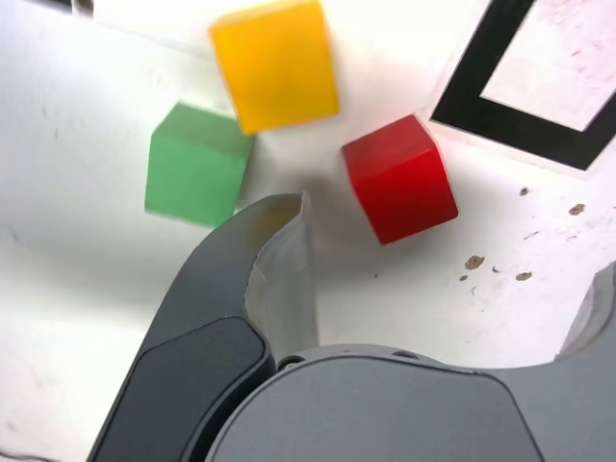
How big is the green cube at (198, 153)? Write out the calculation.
Real size: about 5.3 cm
Endpoints: (181, 219), (209, 112)
Apparent size = sqrt((209 - 181)^2 + (219 - 112)^2) = 111 px
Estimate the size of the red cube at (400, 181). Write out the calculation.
Real size: about 5.4 cm
Endpoints: (379, 129), (420, 231)
Apparent size = sqrt((420 - 379)^2 + (231 - 129)^2) = 110 px
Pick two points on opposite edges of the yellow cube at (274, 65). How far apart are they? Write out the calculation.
Real size: about 3.9 cm
Endpoints: (223, 77), (329, 53)
Apparent size = sqrt((329 - 223)^2 + (77 - 53)^2) = 109 px
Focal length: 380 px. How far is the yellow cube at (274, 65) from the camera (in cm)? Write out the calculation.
Depth = focal length * real size / apparent size = 380 * 3.9 / 109 = 13.6 cm
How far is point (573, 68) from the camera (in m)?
0.174
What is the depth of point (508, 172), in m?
0.206
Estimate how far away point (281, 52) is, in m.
0.132
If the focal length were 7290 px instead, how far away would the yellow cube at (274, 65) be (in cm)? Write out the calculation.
Depth = focal length * real size / apparent size = 7290 * 3.9 / 109 = 260.8 cm
